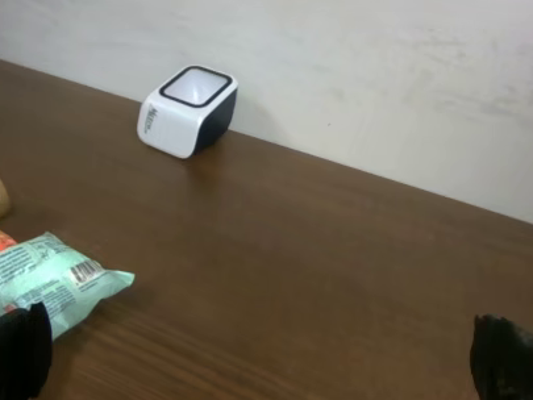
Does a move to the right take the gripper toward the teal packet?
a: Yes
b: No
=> b
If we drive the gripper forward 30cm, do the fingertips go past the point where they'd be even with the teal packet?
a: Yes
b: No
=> a
